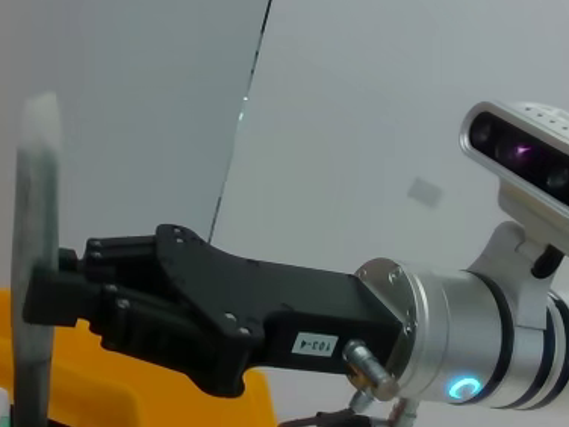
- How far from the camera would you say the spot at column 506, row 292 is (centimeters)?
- About 37.1 cm.
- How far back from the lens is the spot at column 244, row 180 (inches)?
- About 35.9 in.
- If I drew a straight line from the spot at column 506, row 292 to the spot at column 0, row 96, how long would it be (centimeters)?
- About 36.4 cm.
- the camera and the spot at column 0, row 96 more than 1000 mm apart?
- No.
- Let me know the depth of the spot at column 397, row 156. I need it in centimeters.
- About 87.1 cm.
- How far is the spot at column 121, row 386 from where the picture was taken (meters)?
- About 0.402 m.
